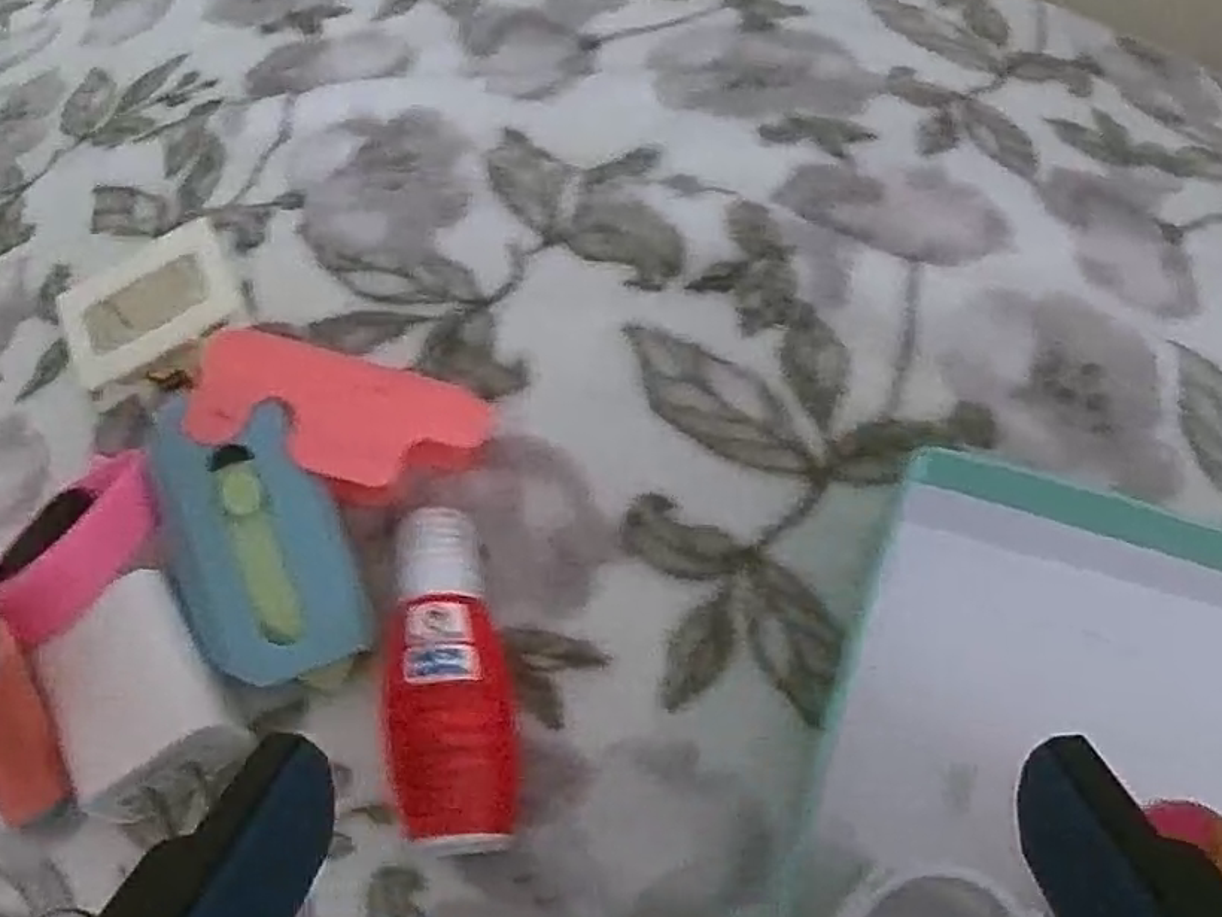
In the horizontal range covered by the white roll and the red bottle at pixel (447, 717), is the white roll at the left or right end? left
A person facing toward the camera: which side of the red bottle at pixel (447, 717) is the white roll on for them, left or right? right
